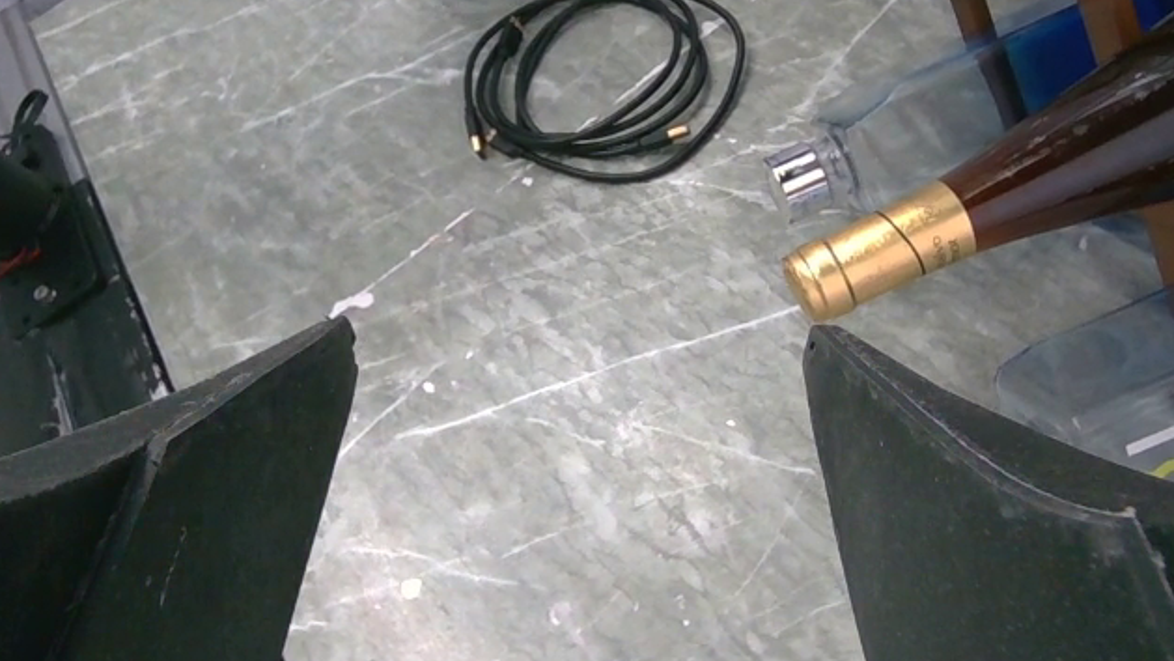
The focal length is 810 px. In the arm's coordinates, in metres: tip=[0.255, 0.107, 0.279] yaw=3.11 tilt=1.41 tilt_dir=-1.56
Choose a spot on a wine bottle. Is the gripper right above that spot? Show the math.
Wine bottle: at (1107, 140)
Where the gripper would land: (733, 570)
Gap right in the image ≈ 0.151 m
Gap up in the image ≈ 0.109 m
Image right, in the arm's axes = (cos(yaw), sin(yaw)) = (cos(3.11), sin(3.11)) = (-1.000, 0.032)
Image up, in the arm's axes = (-sin(yaw), cos(yaw)) = (-0.032, -1.000)
Move = gap right × image right + gap up × image up = 0.151 × (-1.000, 0.032) + 0.109 × (-0.032, -1.000) = (-0.154, -0.104) m
Goal = tip + move = (0.255, 0.107) + (-0.154, -0.104) = (0.101, 0.003) m
Distance to move = √((-0.154)² + (-0.104)²) = 0.186 m
Lined up (within 0.02 m)? 0.186 ≥ 0.02, so no
